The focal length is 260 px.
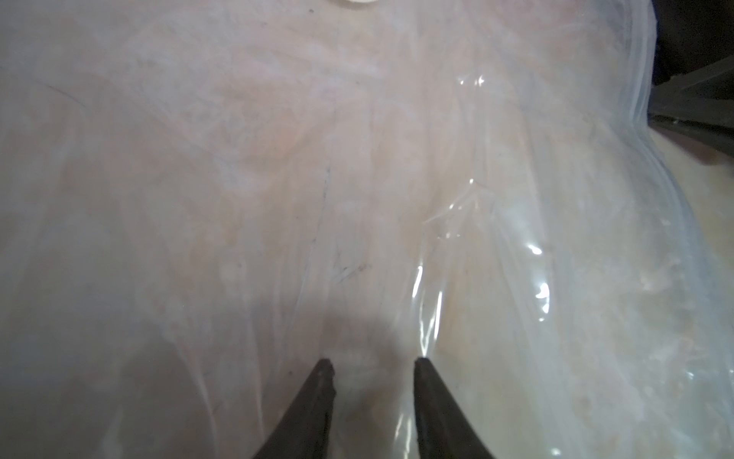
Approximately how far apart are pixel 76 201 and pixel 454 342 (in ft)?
0.510

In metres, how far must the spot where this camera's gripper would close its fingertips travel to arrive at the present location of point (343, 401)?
0.015

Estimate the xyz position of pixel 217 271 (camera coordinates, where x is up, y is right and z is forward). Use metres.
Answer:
(-0.016, -0.058, 0.098)

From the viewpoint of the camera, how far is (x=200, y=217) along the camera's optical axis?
0.101 meters

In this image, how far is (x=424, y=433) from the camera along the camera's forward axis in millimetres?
81

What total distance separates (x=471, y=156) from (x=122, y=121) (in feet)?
0.528

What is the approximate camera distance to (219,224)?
0.336ft

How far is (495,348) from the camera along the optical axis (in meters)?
0.115

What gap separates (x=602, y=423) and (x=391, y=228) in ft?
0.416

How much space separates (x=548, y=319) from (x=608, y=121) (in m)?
0.147

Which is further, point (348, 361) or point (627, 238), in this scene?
point (627, 238)

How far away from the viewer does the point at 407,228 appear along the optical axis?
12.1 cm

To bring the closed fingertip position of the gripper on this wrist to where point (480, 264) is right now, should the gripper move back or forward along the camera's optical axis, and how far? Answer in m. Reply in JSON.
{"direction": "forward", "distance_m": 0.029}

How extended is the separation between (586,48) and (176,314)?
0.995 ft

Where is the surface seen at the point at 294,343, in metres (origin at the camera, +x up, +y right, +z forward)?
(-0.041, -0.029, 0.097)

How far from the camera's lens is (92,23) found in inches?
4.43

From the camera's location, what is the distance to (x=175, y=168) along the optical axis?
10.4 cm

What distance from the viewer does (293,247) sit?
107mm

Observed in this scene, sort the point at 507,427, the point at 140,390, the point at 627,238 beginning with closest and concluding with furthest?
1. the point at 140,390
2. the point at 507,427
3. the point at 627,238

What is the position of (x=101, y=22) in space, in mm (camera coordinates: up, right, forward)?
(85, -119, 114)

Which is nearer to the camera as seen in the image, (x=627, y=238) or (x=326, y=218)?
(x=326, y=218)

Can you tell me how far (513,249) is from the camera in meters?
0.131

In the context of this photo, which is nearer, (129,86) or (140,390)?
(140,390)

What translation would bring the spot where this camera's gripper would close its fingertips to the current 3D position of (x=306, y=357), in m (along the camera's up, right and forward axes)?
(0.004, -0.024, 0.002)

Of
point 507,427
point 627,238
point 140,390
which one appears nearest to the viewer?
point 140,390

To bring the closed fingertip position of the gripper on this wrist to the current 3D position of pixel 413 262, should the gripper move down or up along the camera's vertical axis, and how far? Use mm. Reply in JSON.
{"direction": "up", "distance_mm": 35}

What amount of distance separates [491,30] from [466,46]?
1.20 inches
